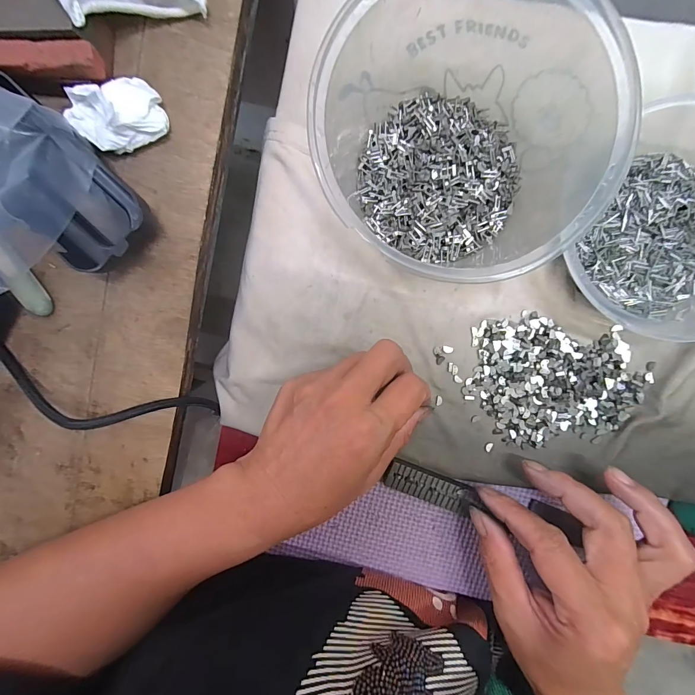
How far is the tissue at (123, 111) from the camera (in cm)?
18.6
